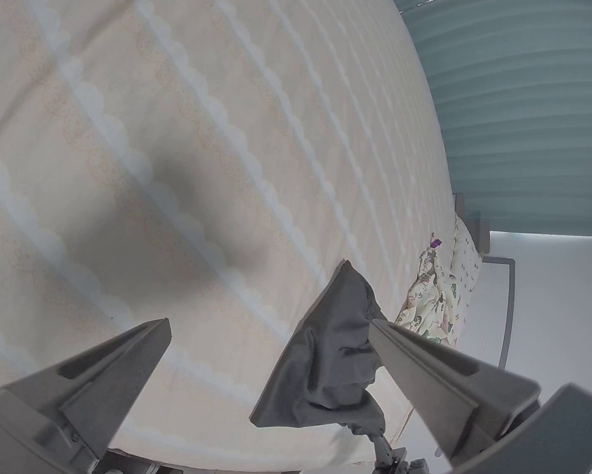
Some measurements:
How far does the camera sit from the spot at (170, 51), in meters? 0.110 m
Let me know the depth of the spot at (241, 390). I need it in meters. 0.186 m
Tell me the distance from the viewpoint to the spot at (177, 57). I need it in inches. 4.5 in
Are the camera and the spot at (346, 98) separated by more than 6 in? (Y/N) Y
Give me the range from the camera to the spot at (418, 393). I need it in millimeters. 64 mm
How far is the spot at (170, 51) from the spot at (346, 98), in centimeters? 24.2 cm
